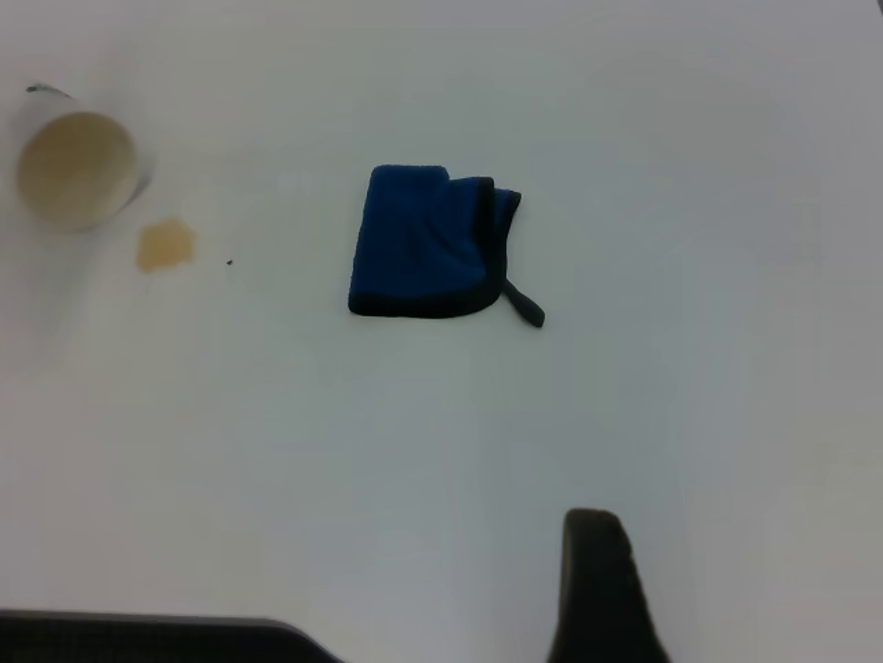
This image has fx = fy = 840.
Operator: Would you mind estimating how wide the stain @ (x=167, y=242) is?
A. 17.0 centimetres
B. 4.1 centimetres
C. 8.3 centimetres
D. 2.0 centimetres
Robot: B
